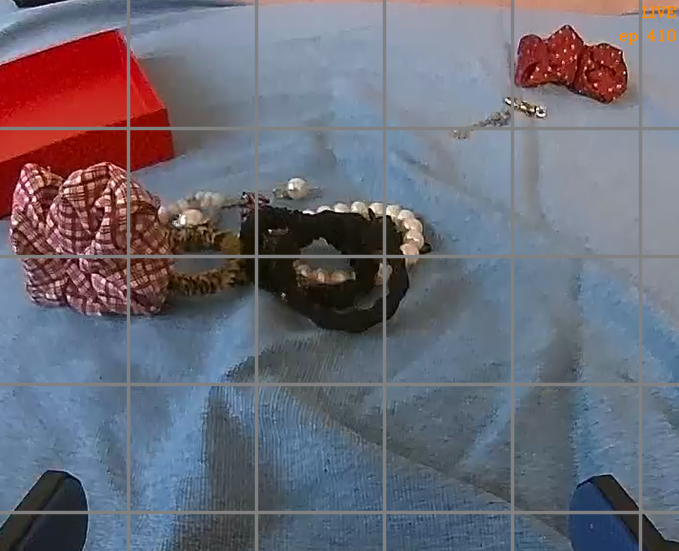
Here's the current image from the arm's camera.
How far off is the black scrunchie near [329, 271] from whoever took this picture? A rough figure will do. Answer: 27 cm.
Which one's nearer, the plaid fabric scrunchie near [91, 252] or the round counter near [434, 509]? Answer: The round counter.
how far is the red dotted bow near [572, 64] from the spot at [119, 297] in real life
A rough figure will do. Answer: 35 cm.
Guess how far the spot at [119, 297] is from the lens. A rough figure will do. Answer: 23 cm.
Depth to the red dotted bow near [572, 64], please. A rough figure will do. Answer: 39 cm.
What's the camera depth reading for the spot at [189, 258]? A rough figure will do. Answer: 29 cm.
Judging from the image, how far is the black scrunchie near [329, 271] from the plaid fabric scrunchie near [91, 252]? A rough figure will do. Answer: 11 cm.
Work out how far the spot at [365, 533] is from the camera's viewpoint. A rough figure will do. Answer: 17 cm.
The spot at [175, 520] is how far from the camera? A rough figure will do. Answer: 17 cm.
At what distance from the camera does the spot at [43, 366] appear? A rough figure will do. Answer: 23 cm.
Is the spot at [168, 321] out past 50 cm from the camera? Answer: No.
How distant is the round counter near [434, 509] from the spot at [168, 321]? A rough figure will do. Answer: 14 cm.
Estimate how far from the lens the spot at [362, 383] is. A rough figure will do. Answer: 22 cm.
